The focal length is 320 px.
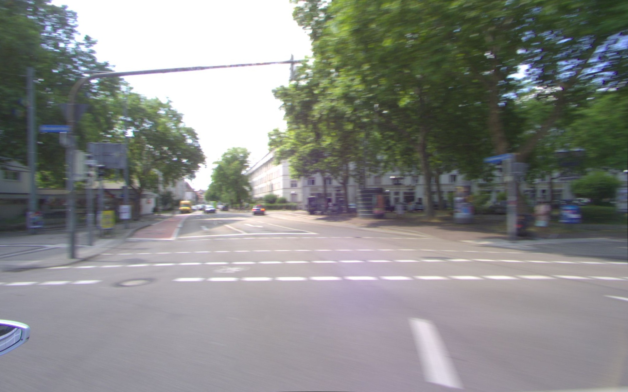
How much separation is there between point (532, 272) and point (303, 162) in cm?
3954

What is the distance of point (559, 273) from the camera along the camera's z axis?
6.92 meters

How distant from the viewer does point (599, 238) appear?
12.7 meters

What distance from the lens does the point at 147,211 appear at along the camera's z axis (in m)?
59.3

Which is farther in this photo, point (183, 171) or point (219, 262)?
point (183, 171)

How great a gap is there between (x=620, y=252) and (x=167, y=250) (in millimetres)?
14575

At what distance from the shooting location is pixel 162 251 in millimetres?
11164

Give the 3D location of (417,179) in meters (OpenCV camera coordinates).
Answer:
(21.01, -4.49, 65.65)

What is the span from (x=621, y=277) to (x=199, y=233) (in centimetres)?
1745

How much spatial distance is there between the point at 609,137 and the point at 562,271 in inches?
1615

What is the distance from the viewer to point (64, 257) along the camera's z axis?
9.91 meters

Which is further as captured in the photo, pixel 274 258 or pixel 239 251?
pixel 239 251

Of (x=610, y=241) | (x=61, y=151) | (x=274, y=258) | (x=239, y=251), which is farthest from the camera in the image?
(x=61, y=151)

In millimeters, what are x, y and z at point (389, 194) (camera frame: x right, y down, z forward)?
(16647, -1628, 71044)

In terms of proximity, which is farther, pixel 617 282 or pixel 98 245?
pixel 98 245

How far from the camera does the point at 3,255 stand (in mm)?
10406

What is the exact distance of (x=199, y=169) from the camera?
161 feet

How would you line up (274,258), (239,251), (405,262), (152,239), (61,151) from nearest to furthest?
(405,262), (274,258), (239,251), (152,239), (61,151)

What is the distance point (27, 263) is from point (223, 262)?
581 centimetres

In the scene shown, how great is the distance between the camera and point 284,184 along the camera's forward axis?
248 feet

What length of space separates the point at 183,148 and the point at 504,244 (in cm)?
4230

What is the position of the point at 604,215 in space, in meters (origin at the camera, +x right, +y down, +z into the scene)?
(16.44, 0.75, 18.19)

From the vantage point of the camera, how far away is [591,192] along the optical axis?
2971 centimetres
